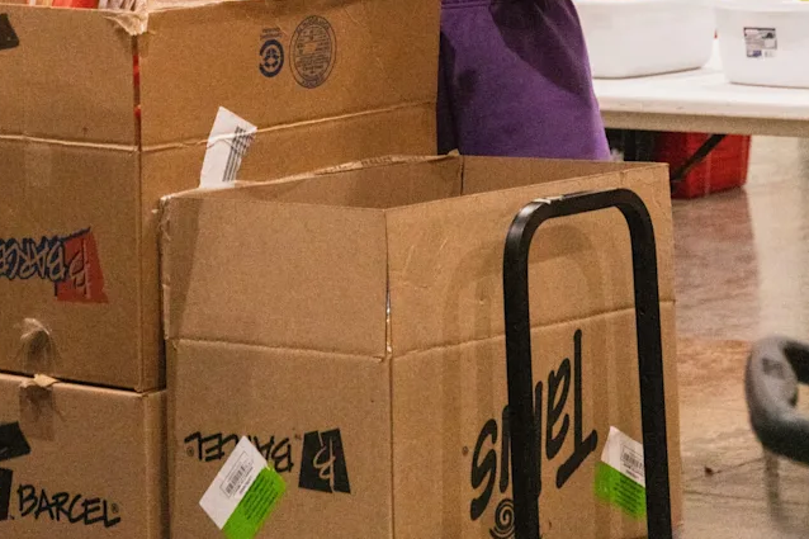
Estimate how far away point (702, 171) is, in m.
9.771
